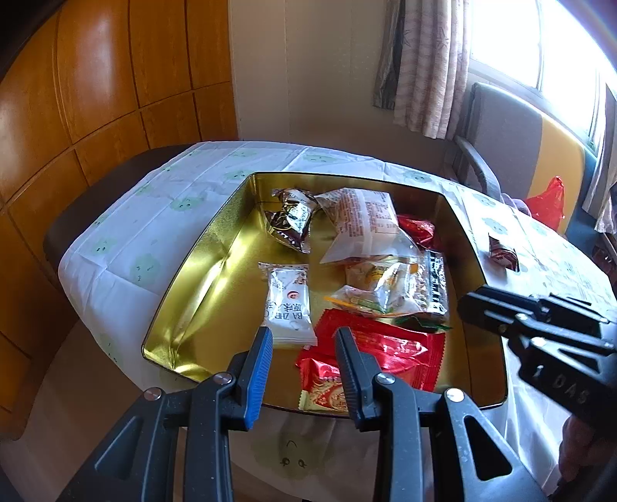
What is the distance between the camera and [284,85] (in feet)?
3.856

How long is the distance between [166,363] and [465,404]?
216mm

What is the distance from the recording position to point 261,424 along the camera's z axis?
159 mm

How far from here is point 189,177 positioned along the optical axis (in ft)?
1.439

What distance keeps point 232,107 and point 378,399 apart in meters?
1.855

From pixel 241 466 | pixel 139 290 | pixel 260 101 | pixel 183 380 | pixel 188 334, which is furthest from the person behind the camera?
pixel 260 101

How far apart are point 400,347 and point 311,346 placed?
0.246 ft

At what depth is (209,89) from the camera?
3.603 ft

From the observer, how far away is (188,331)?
20.4 centimetres

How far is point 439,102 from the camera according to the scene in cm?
70.7

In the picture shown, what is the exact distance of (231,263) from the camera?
0.872 feet

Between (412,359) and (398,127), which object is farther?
(398,127)

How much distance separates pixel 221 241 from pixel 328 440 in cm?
23.0

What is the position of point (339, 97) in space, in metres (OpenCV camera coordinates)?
(0.213, -1.012, 1.118)

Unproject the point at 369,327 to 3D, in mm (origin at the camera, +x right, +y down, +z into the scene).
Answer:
(56, 50, 194)

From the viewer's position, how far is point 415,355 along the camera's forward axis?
0.560ft

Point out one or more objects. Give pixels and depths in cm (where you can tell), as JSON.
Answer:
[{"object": "chair", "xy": [513, 143]}, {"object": "white packet", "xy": [289, 305], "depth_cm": 20.5}, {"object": "large red packet", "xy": [390, 348], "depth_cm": 17.8}, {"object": "curtain", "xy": [424, 66]}, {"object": "white tablecloth", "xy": [127, 216], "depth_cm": 35.6}]

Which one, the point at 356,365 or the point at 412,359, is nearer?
the point at 356,365
